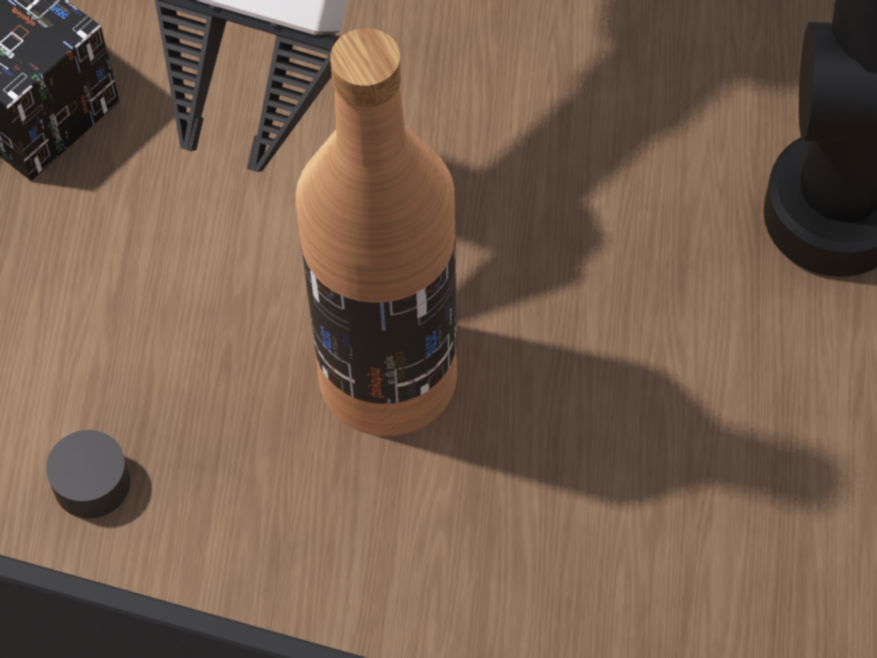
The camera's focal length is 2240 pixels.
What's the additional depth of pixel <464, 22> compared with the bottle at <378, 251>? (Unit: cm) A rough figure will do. 30
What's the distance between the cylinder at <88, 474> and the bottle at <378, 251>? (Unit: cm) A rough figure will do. 24
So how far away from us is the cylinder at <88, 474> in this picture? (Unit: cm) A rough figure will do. 118
